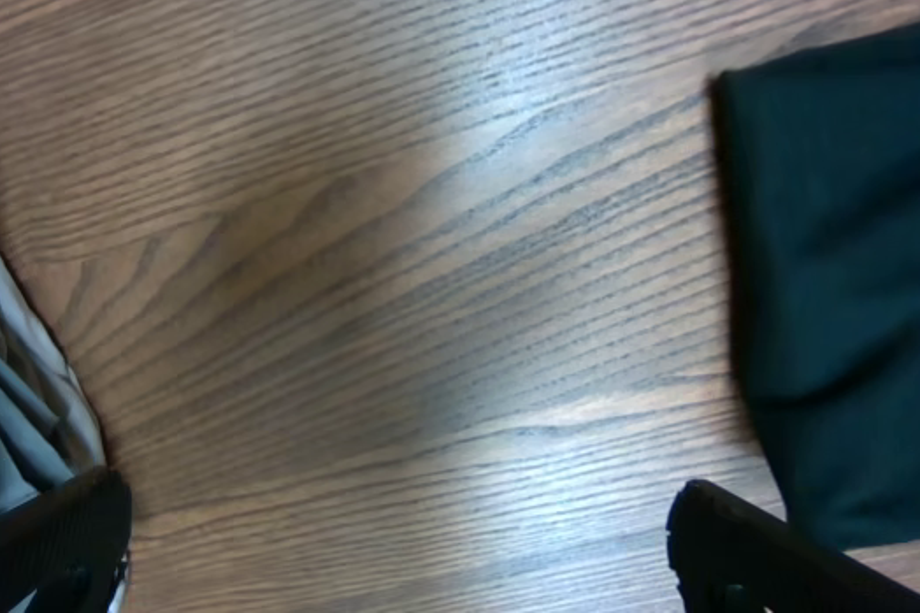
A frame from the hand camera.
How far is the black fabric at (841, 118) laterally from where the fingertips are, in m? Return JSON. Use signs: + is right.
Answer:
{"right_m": 0.16}
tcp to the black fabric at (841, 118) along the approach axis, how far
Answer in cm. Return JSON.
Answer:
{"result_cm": 14}
